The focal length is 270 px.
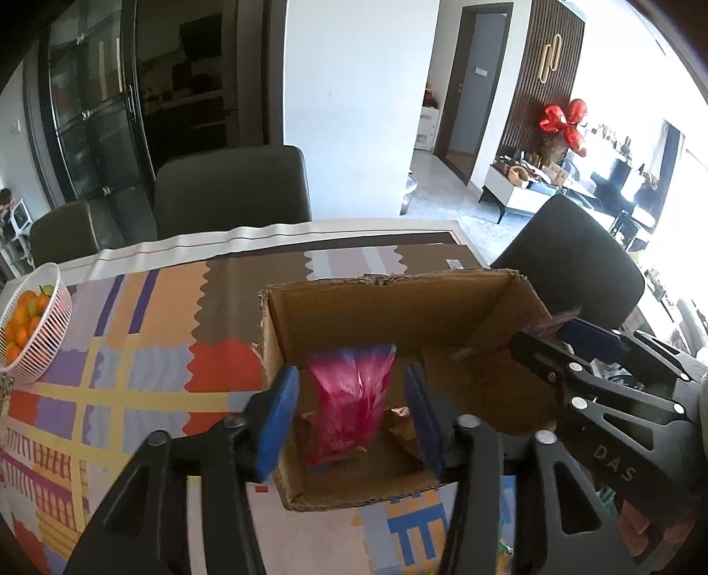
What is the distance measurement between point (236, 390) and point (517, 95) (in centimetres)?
256.7

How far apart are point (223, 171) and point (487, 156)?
2373 millimetres

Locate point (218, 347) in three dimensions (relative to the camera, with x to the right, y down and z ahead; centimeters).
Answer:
(-16.9, 6.0, 31.8)

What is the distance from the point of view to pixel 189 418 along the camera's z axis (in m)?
0.253

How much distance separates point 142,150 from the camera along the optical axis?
901 millimetres

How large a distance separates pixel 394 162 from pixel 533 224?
2.603 ft

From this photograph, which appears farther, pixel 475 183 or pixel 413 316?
pixel 475 183

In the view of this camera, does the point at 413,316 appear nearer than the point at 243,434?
No

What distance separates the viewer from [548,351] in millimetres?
107

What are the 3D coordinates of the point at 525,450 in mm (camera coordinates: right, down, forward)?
(53, 45, 60)

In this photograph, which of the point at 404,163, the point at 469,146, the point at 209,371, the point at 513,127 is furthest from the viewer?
the point at 469,146

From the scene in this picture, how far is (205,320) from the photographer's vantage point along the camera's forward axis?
34.1 cm

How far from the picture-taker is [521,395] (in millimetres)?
228

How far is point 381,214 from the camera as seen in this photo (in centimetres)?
140.9

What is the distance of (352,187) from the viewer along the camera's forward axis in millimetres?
1253

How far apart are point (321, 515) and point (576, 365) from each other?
0.835 feet

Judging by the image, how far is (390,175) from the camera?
1231mm

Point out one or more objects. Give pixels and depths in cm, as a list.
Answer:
- desk (133,354): 29.0 cm
- open-topped brown cardboard box (401,310): 23.5 cm
